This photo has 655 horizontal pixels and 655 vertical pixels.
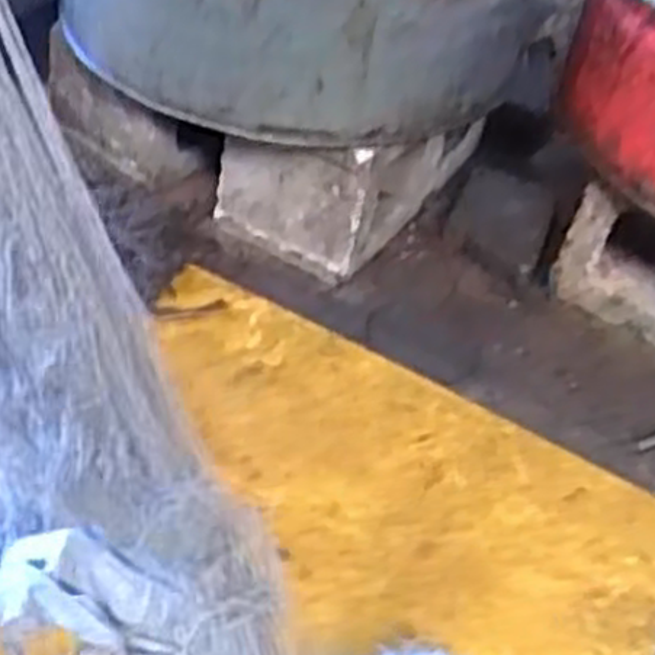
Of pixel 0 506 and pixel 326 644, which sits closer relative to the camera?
pixel 0 506

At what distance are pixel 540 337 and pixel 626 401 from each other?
108 mm

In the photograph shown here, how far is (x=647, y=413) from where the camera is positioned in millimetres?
1174

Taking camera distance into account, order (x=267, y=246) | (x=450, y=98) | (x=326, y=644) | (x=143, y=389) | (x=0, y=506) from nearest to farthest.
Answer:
(x=143, y=389) → (x=0, y=506) → (x=326, y=644) → (x=450, y=98) → (x=267, y=246)

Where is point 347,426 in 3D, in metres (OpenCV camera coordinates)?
(0.018, 0.096, 1.101)

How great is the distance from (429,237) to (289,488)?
0.424 meters

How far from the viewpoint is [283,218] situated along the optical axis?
4.030ft

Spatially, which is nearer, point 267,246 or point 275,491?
point 275,491

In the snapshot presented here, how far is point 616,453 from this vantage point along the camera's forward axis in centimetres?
113.3

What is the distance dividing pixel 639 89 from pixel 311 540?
53.4cm

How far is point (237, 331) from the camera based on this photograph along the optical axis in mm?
1149

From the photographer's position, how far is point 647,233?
1.296 metres

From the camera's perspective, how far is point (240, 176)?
47.95 inches

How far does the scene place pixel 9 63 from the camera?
492mm

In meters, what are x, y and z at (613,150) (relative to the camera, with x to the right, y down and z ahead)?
(0.285, -0.181, 1.139)

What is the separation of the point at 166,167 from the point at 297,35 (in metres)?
0.320

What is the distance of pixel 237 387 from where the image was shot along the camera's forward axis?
3.642ft

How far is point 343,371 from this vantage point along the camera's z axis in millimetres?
1143

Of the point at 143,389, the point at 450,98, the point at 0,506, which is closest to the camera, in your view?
the point at 143,389

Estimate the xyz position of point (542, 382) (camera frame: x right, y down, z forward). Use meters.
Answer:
(0.219, 0.055, 1.180)

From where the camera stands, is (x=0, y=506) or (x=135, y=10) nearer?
(x=0, y=506)

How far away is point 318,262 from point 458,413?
23.5 centimetres

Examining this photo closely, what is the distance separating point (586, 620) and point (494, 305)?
1.246ft
